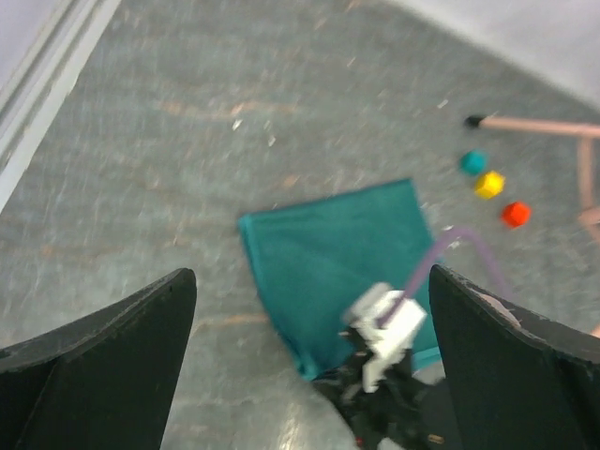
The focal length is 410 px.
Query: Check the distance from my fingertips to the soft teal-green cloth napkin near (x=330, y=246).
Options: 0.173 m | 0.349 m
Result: 0.349 m
